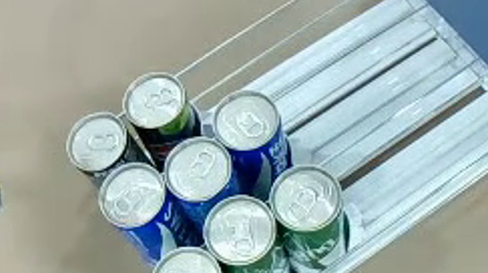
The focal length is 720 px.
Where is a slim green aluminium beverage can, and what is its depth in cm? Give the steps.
Position in the image: (306, 201)
Opposite edges: (279, 224), (344, 211)
Size in pixels = √((344 - 279)² + (224 - 211)²) = 66 px
Physical size ≈ 4.7 cm
Depth = focal length · physical size / size in pixels = 720 · 4.7 / 66 = 51.3 cm
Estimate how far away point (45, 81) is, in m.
0.73
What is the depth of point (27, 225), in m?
0.67
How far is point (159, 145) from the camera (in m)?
0.59
